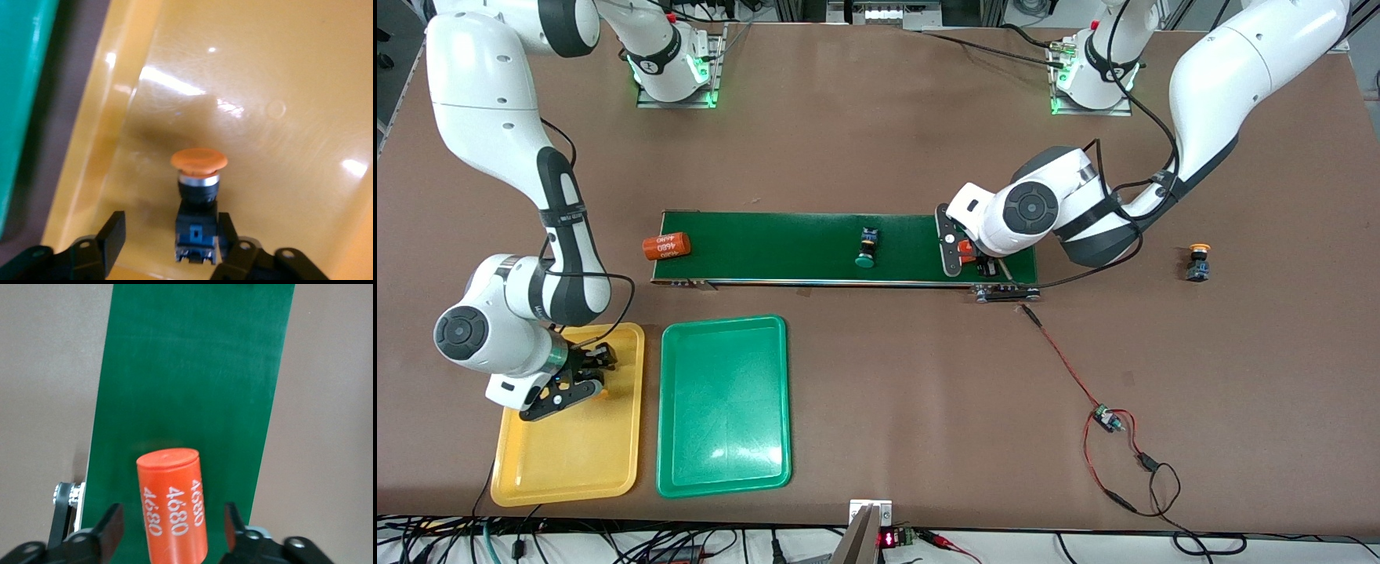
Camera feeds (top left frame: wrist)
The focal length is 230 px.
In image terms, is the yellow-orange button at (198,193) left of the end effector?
no
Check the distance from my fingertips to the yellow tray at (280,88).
about 13 centimetres
